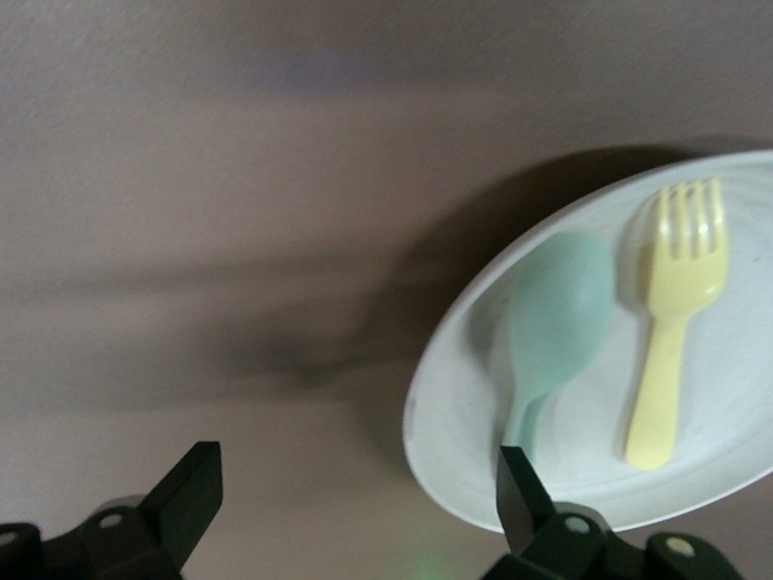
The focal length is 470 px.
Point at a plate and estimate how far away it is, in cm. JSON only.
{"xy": [460, 395], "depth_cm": 20.0}
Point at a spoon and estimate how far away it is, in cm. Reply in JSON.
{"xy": [562, 295], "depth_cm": 15.6}
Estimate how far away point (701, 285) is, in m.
0.167
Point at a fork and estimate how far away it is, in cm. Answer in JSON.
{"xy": [689, 266], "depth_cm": 16.4}
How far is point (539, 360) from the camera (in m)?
0.168
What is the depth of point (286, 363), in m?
0.183
